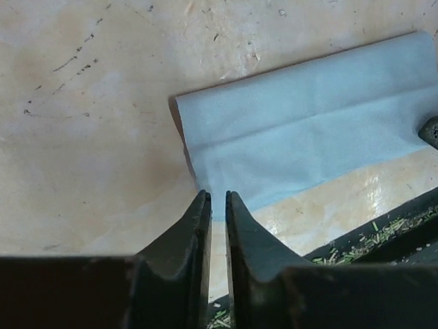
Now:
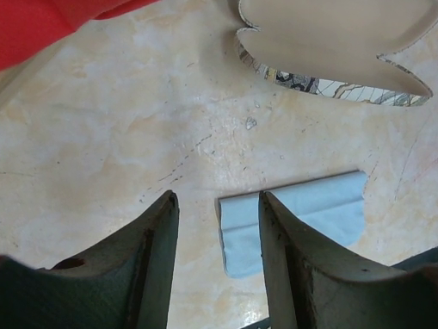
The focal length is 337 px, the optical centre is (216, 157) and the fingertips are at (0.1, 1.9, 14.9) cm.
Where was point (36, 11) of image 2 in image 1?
out of view
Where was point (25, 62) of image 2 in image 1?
out of view
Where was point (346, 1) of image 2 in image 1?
out of view
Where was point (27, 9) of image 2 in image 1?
out of view
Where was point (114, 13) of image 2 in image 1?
out of view
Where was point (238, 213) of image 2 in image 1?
[212, 118]
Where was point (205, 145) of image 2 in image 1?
out of view
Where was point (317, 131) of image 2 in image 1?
out of view
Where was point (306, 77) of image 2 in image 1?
out of view
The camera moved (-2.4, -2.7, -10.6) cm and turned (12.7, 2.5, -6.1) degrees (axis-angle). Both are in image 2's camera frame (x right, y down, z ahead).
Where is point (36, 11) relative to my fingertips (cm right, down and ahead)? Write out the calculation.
Same point in image 1: out of view, so can't triangulate
Estimated depth ≈ 14.0 cm
Right of the camera = (x - centre x) · depth / focal length = (36 - 216) · 14.0 / 337 = -7.5 cm
Down from the camera = (y - centre y) · depth / focal length = (11 - 157) · 14.0 / 337 = -6.1 cm
Offset = (right, down, depth) - fingertips = (-7.5, -6.1, 14.0) - (0.1, 1.9, 14.9) = (-7.6, -8.0, -0.9) cm
Between the fingers? no
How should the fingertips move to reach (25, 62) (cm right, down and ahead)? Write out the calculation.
Same point in image 1: out of view, so can't triangulate
Estimated depth ≈ 15.9 cm
Right of the camera = (x - centre x) · depth / focal length = (25 - 216) · 15.9 / 337 = -9.0 cm
Down from the camera = (y - centre y) · depth / focal length = (62 - 157) · 15.9 / 337 = -4.5 cm
Offset = (right, down, depth) - fingertips = (-9.0, -4.5, 15.9) - (0.1, 1.9, 14.9) = (-9.1, -6.4, 1.0) cm
Between the fingers? no
